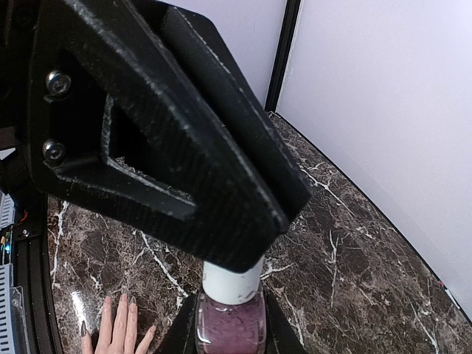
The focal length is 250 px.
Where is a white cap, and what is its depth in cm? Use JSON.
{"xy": [228, 287], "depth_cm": 6.3}
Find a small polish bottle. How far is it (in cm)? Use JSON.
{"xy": [230, 316], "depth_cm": 6.5}
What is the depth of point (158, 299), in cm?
35.1
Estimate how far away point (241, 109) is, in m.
0.065
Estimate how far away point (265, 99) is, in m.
0.878
